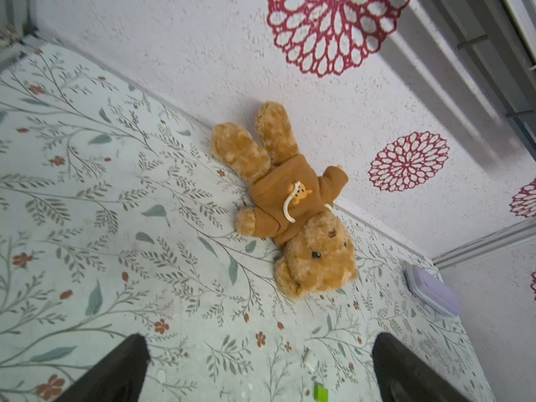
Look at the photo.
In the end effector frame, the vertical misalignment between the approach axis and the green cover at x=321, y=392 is 260 mm down.
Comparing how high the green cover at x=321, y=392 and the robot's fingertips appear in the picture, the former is lower.
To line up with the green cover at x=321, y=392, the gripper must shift right.
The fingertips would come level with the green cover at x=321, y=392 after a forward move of 119 mm.
